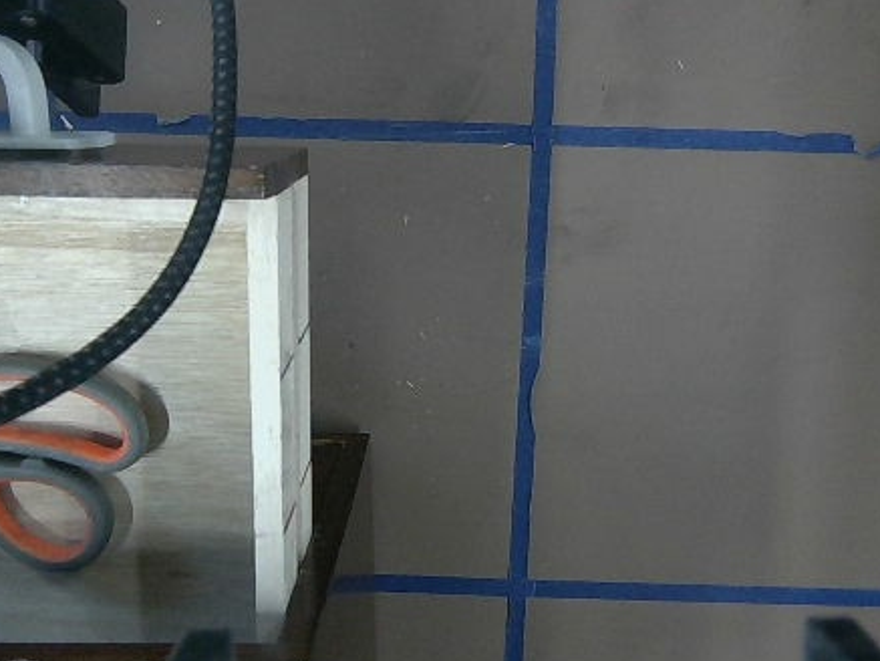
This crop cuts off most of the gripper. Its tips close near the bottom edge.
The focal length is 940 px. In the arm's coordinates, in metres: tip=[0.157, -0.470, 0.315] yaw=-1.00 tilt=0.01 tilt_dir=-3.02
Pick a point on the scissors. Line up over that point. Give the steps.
Scissors: pixel (33, 482)
Where the gripper would land: (473, 348)
Error right in the picture ≈ -0.172 m
Error up in the picture ≈ -0.029 m
Picture right, in the arm's axes = (cos(yaw), sin(yaw)) = (cos(-1.00), sin(-1.00)) = (0.540, -0.841)
Picture up, in the arm's axes = (-sin(yaw), cos(yaw)) = (0.841, 0.540)
Move = error right × picture right + error up × picture up = -0.172 × (0.540, -0.841) + (-0.029) × (0.841, 0.540) = (-0.117, 0.129) m
New position = tip + move = (0.157, -0.470) + (-0.117, 0.129) = (0.040, -0.341) m
Length of the move = √((-0.117)² + 0.129²) = 0.174 m
Lined up already (within 0.02 m)? 0.174 ≥ 0.02, so no
